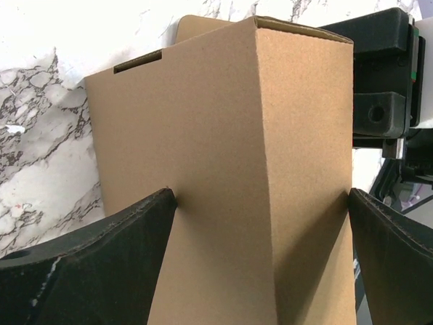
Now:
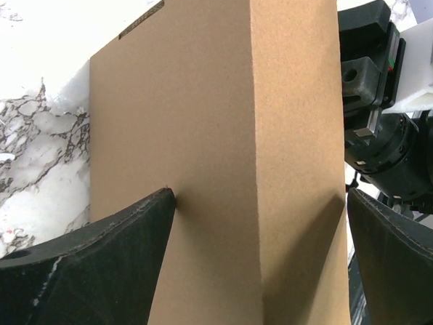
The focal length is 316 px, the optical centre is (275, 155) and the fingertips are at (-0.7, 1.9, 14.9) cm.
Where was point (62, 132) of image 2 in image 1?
[74, 107]
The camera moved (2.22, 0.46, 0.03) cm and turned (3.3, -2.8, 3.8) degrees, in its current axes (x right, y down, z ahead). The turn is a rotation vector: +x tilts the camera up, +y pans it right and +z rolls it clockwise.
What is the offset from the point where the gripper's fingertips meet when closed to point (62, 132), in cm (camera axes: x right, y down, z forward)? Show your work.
In image 1: (74, 107)
Lens distortion: small
Corrected for the turn = (74, 107) rotated by (-3.3, 2.8, -3.8) degrees = (94, 139)
Disparity in x = 94 - 62 = 32 px
Pixels from centre = 94 - 275 = -181 px
Depth = (focal length · move right - pixels from centre · move ahead) / disparity = (316 · 2.22 - (-181) · 0.03) / 32 = (701.52 - (-5.43)) / 32 = 706.95 / 32 = 22.1 cm
Right of the camera ≈ -15.1 cm
Down from the camera ≈ -1.6 cm
Offset = (right, down, depth) - fingertips = (-15.1, -1.6, 22.1) - (-0.7, 1.9, 14.9) = (-14.4, -3.5, 7.2) cm
Is that point where the fingertips would close? no
